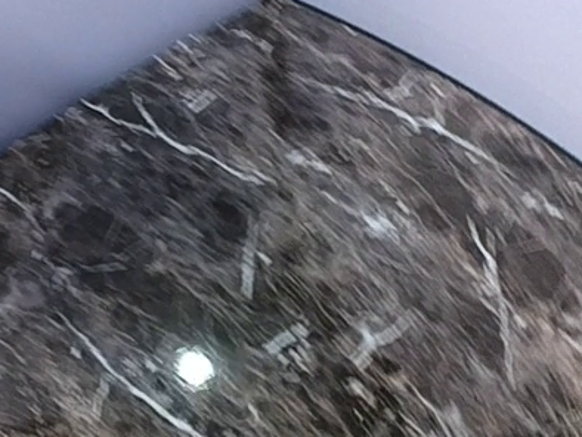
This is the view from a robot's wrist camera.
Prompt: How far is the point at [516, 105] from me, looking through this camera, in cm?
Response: Around 58.6 centimeters.

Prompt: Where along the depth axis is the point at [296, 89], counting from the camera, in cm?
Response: Around 60.1 centimeters.

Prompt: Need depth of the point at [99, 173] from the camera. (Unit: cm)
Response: Maybe 52.7 centimeters.

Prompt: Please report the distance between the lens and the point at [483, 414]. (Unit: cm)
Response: It's roughly 36.4 centimeters from the lens.

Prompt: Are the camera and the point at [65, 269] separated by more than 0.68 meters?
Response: nope

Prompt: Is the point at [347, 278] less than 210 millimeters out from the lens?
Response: nope

